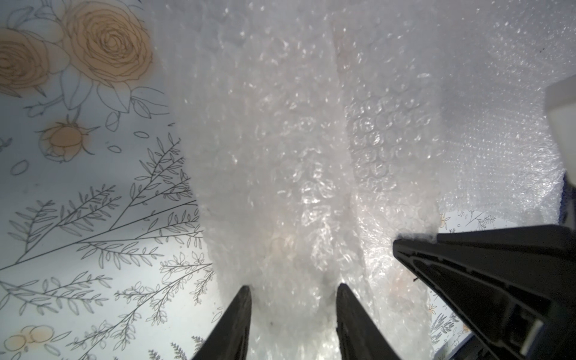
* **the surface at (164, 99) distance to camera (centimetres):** 12.4
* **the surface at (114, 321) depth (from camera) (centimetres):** 12.4
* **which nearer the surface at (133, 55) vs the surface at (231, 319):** surface at (231, 319)
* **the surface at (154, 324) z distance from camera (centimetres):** 13.3
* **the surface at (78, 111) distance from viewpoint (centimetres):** 10.9
